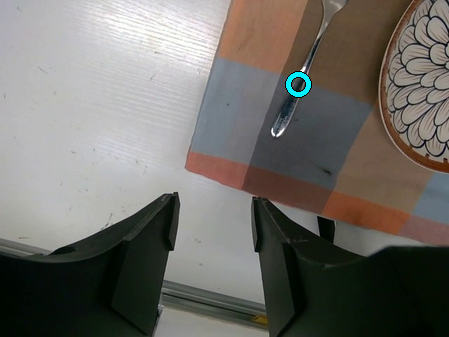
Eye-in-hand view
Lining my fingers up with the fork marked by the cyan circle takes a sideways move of 8.1 cm to the right.
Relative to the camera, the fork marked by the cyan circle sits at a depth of 28.2 cm.
